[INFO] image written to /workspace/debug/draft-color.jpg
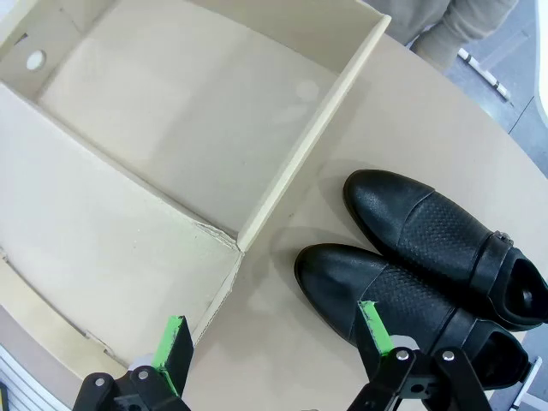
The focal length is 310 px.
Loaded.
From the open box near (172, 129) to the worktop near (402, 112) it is 23.0 centimetres.
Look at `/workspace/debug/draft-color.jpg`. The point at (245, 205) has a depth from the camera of 28.8 centimetres.
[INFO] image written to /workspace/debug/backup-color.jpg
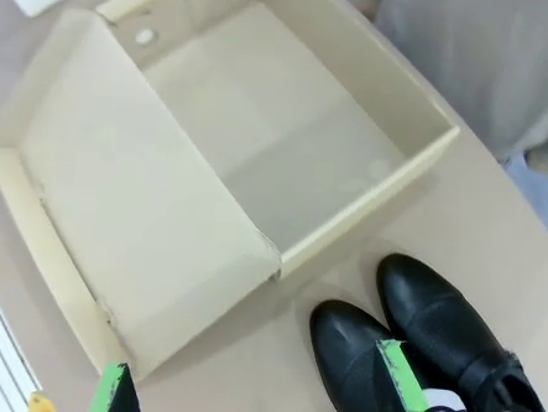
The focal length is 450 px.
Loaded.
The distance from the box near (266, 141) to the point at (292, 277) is 15.4 centimetres.
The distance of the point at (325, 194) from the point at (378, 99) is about 11.5 centimetres.
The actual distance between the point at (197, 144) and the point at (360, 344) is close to 28.2 centimetres.
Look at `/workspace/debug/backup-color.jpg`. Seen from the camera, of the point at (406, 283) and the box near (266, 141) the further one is the box near (266, 141).
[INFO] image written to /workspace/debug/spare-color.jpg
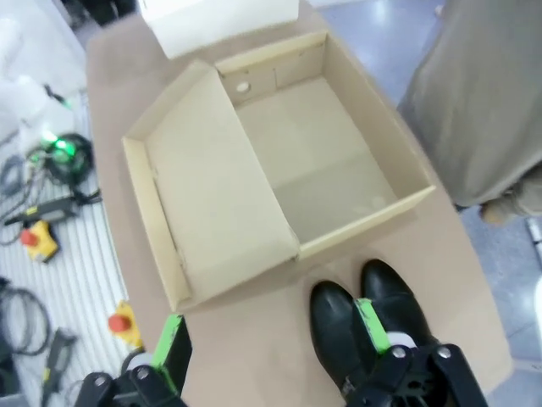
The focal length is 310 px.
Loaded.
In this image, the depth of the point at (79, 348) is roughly 52.3 centimetres.
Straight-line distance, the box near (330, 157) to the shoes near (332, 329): 27.6 centimetres.
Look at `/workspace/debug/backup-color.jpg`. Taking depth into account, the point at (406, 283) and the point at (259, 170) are 20.2 centimetres apart.
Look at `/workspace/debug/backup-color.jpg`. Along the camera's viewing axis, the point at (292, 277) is 46.2 centimetres out.
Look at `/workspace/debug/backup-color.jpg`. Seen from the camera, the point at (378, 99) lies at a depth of 45.8 centimetres.
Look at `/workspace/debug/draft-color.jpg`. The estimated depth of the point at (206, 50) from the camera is 29.4 centimetres.
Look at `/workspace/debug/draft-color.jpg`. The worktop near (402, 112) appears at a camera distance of 28.0 centimetres.
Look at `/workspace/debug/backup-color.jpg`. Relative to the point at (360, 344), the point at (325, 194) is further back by 10.2 centimetres.
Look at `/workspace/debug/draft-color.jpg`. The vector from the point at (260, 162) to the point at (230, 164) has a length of 2.8 centimetres.
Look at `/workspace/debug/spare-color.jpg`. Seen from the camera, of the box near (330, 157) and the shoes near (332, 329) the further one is the box.
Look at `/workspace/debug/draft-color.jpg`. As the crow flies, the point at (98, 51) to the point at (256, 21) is 18.2 centimetres.
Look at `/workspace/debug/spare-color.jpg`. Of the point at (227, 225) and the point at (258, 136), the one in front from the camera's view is the point at (227, 225).
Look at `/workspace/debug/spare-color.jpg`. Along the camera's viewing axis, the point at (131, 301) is 47.7 centimetres out.
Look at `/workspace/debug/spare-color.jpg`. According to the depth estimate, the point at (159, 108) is 48.7 centimetres from the camera.
